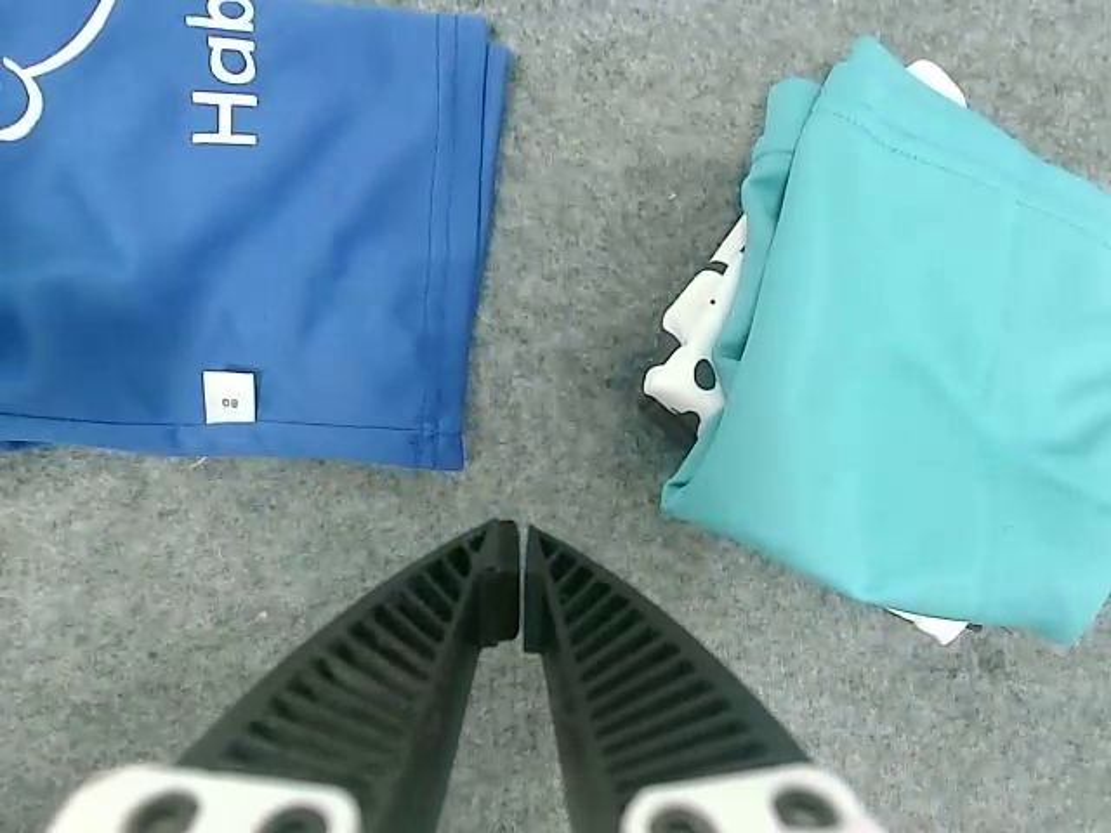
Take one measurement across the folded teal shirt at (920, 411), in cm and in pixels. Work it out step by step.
True span ≈ 16.1 cm
Edges: (871, 603), (994, 127)
Span in the image = √((994 − 871)² + (603 − 127)²) = 492 px
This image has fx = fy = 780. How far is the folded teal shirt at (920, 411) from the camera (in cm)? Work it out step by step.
Distance = focal length × true span ÷ span in the image = 780 × 16.1 ÷ 492 = 25.5 cm
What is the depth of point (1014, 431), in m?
0.257
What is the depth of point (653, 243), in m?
0.292
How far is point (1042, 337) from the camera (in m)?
0.260
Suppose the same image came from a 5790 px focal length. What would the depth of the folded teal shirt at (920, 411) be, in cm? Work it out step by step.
Distance = focal length × true span ÷ span in the image = 5790 × 16.1 ÷ 492 = 189.5 cm
